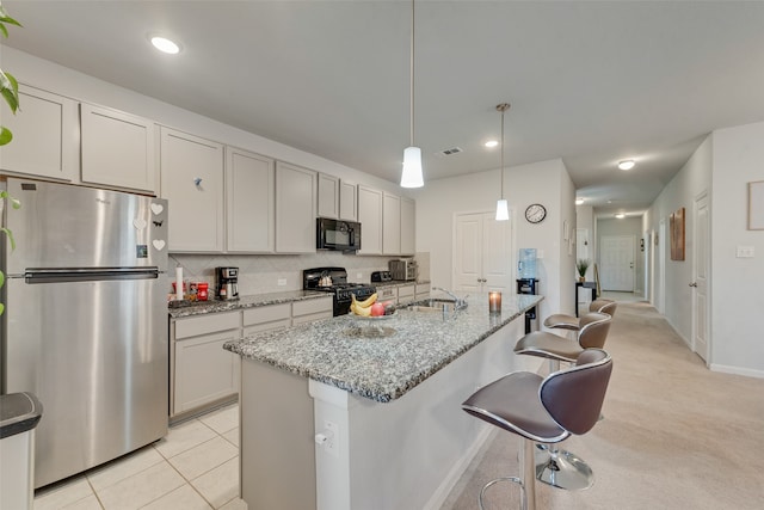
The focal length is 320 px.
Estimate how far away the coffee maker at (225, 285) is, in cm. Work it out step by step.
Opposite edges: (227, 266), (227, 300)
Physical span ≈ 31.5 cm
Span in pixels = 300 − 266 = 34 px
Distance = focal length × physical span ÷ span in pixels = 320 × 31.5 ÷ 34 = 296.5 cm
